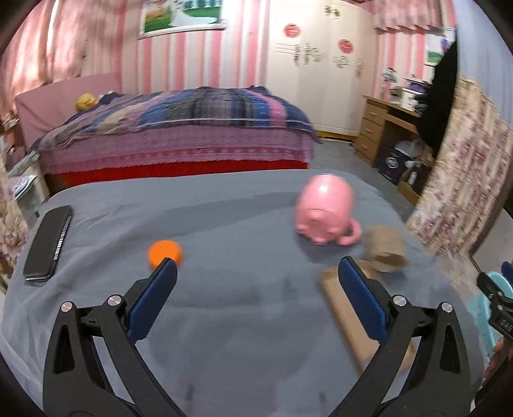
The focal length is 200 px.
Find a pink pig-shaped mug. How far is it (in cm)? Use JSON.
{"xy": [325, 210], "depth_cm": 22.7}
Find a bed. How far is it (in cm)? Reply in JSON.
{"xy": [179, 135], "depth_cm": 98.6}
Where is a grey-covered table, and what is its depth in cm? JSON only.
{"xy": [243, 321], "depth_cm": 16.5}
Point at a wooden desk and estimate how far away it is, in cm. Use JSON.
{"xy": [382, 128], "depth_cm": 162.1}
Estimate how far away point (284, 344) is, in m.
0.146
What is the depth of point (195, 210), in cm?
27.2
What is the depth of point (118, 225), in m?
0.240
